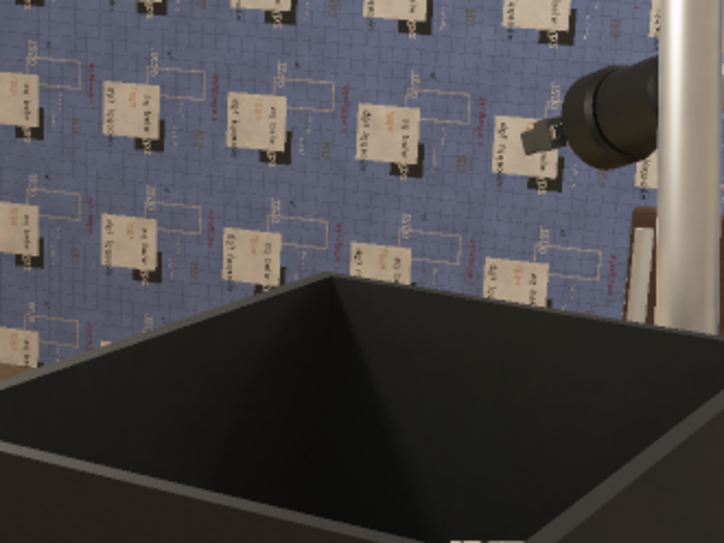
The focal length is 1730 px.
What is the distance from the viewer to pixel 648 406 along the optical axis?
0.99 m

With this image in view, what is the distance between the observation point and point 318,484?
1.10 meters

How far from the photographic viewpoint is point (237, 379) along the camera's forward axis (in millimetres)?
995

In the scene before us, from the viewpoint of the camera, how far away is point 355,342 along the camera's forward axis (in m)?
1.08

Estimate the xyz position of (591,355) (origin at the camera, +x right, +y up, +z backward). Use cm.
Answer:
(13.4, -4.9, -100.7)

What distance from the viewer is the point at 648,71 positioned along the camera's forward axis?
1329mm

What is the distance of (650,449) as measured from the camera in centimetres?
76.4

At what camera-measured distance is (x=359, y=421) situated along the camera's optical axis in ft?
3.57

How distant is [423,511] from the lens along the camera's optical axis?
42.39 inches

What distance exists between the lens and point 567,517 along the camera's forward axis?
67.3 centimetres

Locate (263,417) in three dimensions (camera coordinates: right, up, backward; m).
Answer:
(-0.059, -0.087, -1.029)
